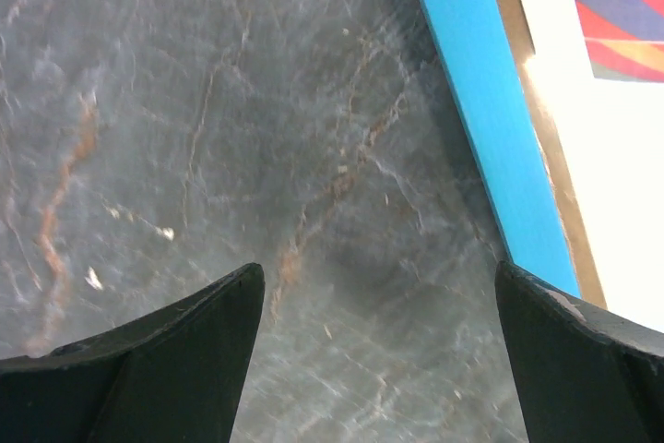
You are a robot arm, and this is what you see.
Q1. Tool tip moves 100 millimetres along its heading. Still short of the blue bar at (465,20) afterwards? True or false?
A1. false

Q2. Determine the left-right offset of the blue bar from the fingertips. In millimeters, please. Digits only. Count left as positive.
A2. -29

